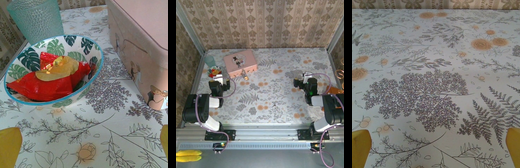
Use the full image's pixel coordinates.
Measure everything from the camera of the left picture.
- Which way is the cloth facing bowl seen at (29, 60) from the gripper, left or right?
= left
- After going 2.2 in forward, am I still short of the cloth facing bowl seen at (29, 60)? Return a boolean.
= True
